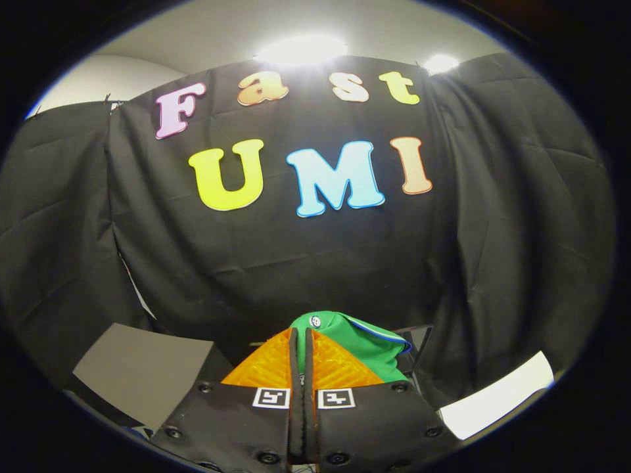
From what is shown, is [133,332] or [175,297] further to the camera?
[175,297]

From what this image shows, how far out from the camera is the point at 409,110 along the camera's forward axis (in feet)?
2.615

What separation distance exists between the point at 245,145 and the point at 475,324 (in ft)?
4.463

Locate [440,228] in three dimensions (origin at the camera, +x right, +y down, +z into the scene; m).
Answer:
(0.597, -0.051, 0.909)

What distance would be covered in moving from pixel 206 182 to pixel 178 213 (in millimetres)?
194

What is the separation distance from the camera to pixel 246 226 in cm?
85.2

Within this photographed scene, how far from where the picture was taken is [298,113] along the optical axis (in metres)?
0.778

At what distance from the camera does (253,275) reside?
883 mm

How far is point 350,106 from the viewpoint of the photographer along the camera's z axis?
2.576ft

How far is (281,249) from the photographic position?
0.880 metres

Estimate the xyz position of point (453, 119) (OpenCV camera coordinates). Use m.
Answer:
(0.710, -0.690, 0.755)

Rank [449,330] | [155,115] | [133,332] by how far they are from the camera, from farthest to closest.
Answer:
[449,330], [155,115], [133,332]

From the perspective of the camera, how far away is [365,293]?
951mm

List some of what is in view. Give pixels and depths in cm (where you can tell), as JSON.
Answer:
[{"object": "white strip", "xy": [497, 394]}, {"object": "grey panel", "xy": [142, 371]}, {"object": "green garment", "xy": [369, 348]}, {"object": "black cloth wall", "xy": [287, 256], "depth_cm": 88.7}]

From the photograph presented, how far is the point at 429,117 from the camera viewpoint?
813mm

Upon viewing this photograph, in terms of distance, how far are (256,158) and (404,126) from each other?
689mm

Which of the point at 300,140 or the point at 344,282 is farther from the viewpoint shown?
the point at 344,282

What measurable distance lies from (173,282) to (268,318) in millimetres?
488
